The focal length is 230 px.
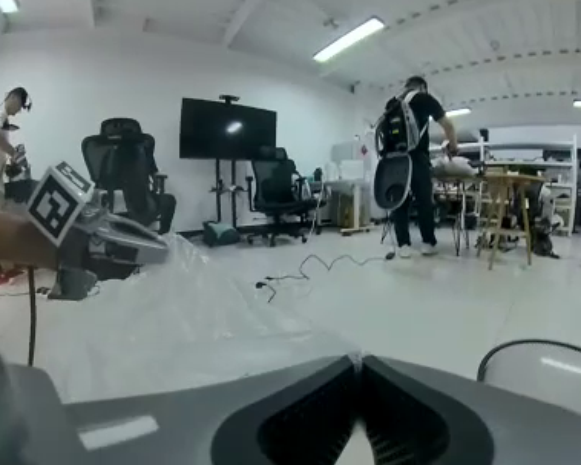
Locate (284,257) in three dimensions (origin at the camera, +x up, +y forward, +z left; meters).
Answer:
(-0.213, 2.057, 0.057)

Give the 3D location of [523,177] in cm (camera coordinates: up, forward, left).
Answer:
(42.1, 102.7, -151.8)

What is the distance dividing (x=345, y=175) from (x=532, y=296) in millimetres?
2644

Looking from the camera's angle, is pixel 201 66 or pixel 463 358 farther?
pixel 201 66

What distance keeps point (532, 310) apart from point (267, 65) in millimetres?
4419

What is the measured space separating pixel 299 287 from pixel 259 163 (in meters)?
2.085

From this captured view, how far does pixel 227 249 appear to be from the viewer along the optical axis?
97.81 inches

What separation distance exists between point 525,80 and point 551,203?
238.4 centimetres

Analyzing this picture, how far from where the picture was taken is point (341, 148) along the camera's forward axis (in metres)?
4.005

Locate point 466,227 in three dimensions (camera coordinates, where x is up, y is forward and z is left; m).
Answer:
(0.131, 3.388, -3.157)

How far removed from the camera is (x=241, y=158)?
3056mm

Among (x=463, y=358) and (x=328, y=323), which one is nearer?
(x=463, y=358)

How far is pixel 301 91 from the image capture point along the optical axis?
12.410 ft

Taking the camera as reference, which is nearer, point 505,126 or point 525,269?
point 525,269

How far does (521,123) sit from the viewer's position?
3128 millimetres

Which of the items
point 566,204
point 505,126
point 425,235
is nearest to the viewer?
point 425,235

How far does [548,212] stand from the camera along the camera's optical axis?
2.442m

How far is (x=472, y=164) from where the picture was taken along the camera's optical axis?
135.4 centimetres

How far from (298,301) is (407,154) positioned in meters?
1.296

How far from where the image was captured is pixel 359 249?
2225 mm

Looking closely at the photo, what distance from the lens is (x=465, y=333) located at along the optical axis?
0.625m

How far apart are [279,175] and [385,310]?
242.2 centimetres

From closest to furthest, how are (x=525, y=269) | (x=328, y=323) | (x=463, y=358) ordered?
(x=463, y=358)
(x=328, y=323)
(x=525, y=269)
